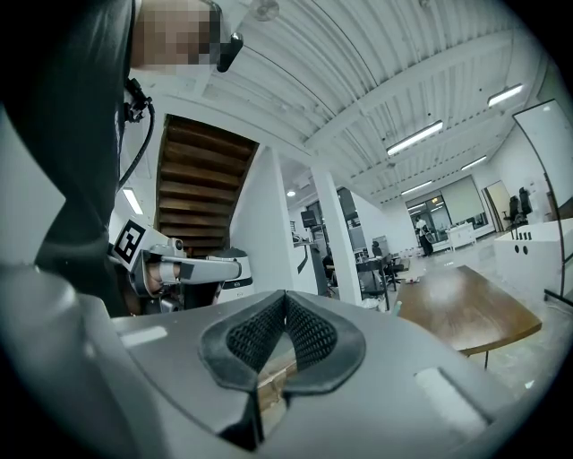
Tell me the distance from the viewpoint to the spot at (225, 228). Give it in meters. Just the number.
2.483
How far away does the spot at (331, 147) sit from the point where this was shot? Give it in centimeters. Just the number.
221.7
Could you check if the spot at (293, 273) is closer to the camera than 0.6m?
no
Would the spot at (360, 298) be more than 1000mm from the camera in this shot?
yes
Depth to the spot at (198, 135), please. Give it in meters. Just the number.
1.314
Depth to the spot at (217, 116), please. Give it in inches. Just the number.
44.5
